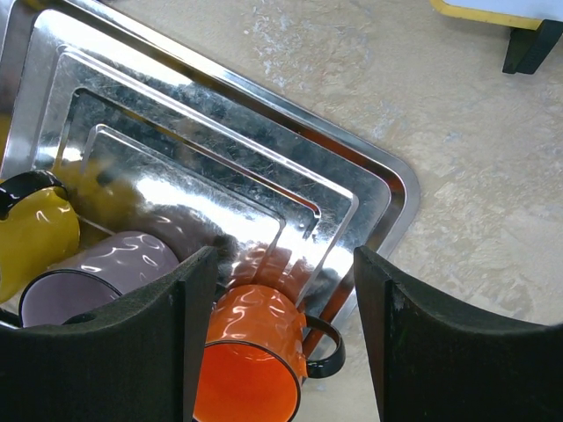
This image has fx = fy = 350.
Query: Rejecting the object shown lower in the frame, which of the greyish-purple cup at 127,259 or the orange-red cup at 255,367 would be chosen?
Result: The greyish-purple cup
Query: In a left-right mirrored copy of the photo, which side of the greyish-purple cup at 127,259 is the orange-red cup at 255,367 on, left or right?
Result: Left
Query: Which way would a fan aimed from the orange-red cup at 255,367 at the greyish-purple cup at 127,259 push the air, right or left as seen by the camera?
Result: Left
